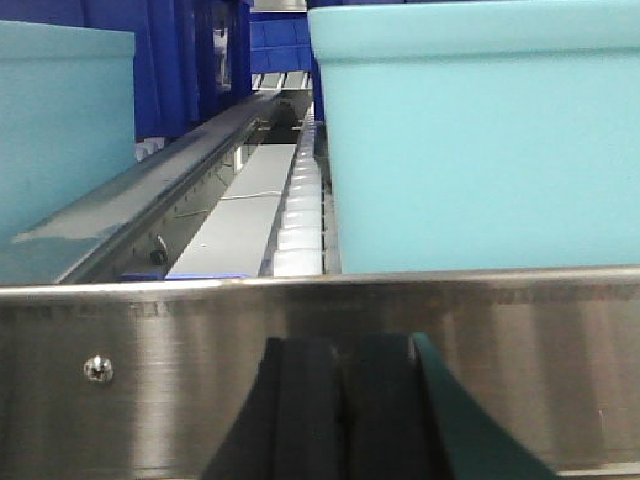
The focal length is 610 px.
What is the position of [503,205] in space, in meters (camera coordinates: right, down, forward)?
(0.071, -0.013, 0.232)

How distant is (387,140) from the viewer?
223 millimetres

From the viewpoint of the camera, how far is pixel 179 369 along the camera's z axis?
0.692 feet

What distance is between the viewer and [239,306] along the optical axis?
0.695 feet

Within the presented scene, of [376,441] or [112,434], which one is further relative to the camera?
[112,434]

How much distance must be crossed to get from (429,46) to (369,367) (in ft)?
0.453

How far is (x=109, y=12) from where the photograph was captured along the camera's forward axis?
606 mm

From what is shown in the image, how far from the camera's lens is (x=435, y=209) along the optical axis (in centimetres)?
23.9

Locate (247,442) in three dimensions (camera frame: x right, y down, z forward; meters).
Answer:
(-0.010, 0.027, 0.085)

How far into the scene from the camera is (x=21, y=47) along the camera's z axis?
11.66 inches

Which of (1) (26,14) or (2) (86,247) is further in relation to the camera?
(1) (26,14)

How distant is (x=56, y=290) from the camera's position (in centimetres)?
21.0

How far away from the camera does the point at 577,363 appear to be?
0.695 feet

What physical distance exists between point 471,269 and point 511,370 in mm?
37

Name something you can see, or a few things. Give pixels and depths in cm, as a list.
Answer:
- rail (564,369): 21.1 cm

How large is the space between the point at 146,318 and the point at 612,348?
0.160 m

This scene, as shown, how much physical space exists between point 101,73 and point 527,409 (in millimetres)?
317

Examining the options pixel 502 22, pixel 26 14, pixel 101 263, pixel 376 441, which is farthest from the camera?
pixel 26 14
